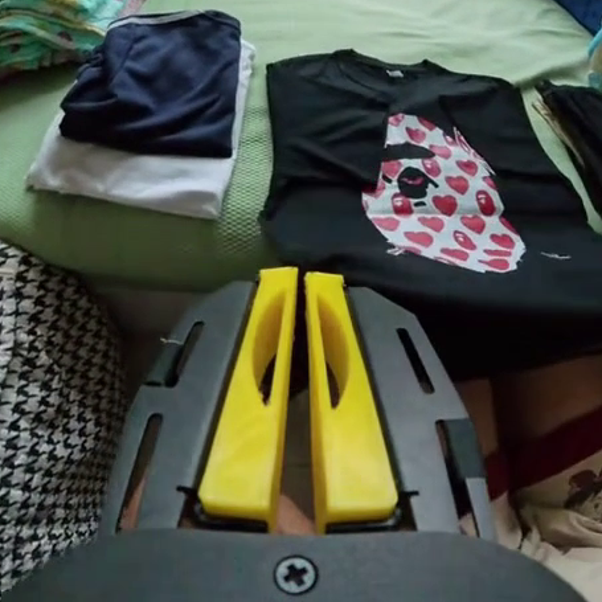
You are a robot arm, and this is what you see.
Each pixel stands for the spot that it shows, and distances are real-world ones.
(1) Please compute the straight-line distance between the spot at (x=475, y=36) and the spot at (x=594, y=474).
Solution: About 103.5 cm.
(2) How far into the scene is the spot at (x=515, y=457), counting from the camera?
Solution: About 43.5 cm.
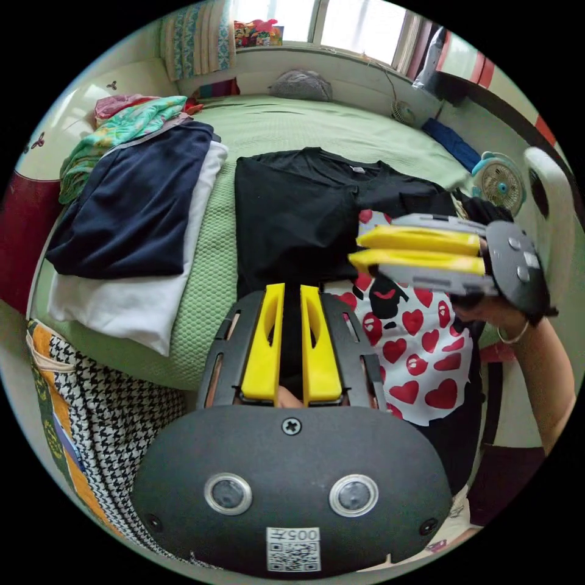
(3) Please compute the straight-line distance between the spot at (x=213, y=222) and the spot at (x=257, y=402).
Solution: About 25.6 cm.
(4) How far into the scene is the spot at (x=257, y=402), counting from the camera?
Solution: About 6.1 cm.
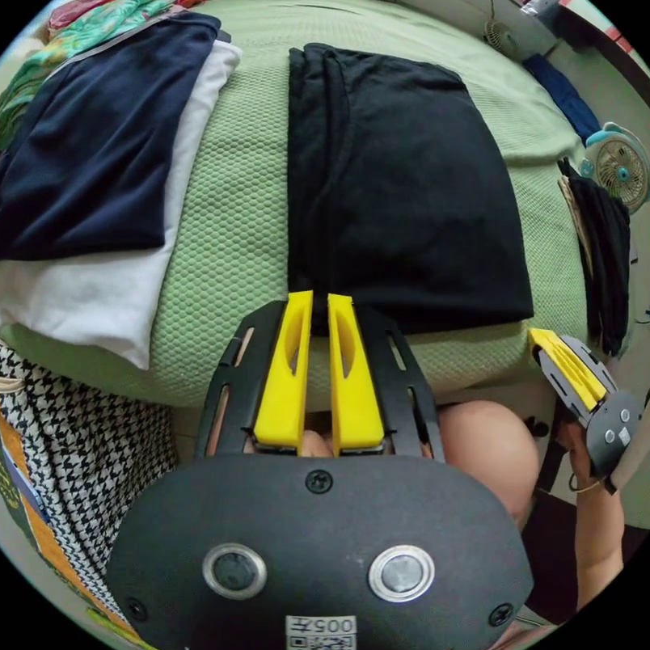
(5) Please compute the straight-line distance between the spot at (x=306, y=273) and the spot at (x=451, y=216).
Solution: About 16.7 cm.
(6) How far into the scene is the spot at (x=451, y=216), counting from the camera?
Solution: About 20.0 cm.
